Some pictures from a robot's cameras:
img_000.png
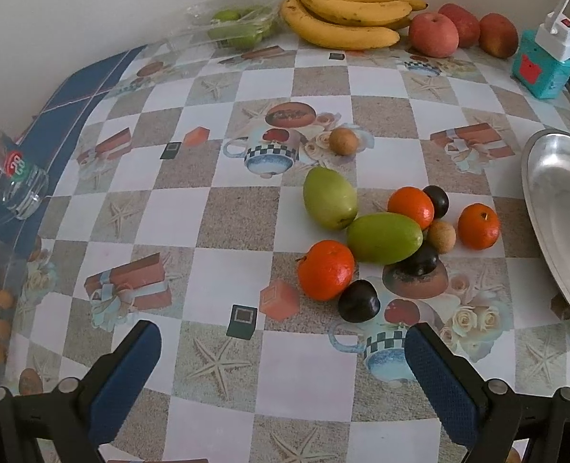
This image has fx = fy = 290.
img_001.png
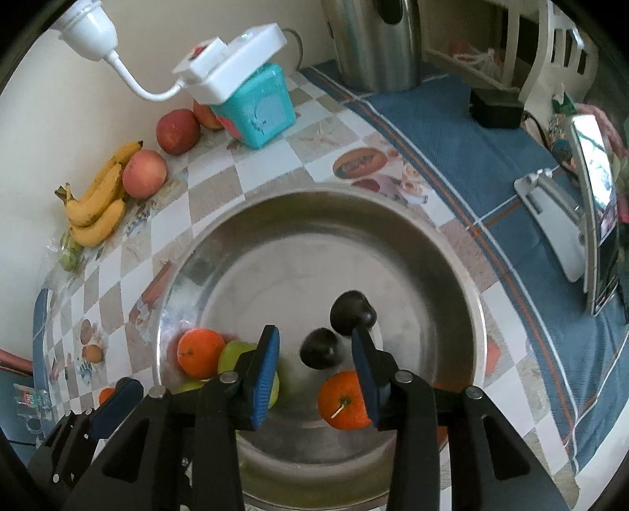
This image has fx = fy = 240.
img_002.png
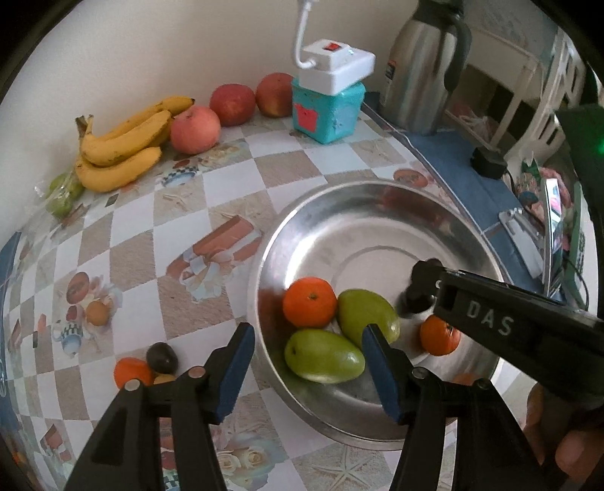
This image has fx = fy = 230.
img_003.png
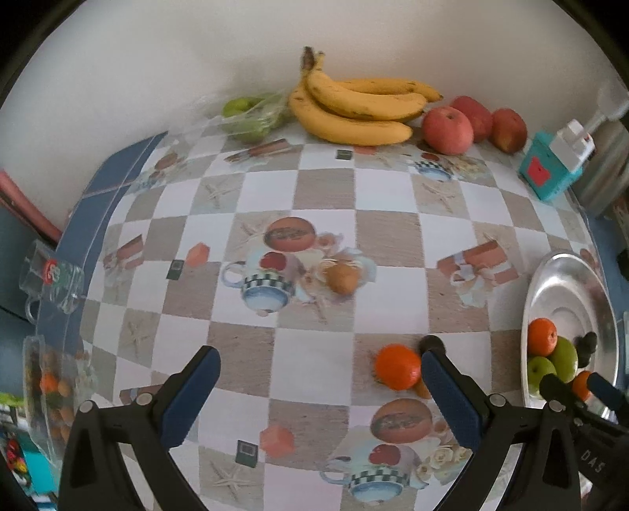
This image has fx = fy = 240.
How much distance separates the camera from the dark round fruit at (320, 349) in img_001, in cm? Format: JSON {"result_cm": 13.5}
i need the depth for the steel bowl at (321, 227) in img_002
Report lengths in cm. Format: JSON {"result_cm": 20.7}
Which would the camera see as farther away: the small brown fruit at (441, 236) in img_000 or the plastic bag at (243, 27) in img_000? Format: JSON {"result": "plastic bag"}
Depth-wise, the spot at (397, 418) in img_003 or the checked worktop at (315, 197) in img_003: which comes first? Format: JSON {"result": "spot at (397, 418) in img_003"}
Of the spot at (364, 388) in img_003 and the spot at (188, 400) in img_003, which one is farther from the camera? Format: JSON {"result": "spot at (364, 388) in img_003"}
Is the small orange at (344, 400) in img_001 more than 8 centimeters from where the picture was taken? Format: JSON {"result": true}
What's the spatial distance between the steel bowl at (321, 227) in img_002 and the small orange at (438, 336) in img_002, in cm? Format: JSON {"result_cm": 13.6}
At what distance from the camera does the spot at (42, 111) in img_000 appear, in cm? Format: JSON {"result_cm": 43.5}
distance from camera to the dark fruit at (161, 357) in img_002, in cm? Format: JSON {"result_cm": 13.9}
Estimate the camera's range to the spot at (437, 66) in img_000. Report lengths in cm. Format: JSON {"result_cm": 30.6}
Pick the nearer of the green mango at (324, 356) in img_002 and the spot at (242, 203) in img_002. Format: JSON {"result": "green mango at (324, 356) in img_002"}
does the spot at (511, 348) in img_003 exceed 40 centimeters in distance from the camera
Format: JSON {"result": false}
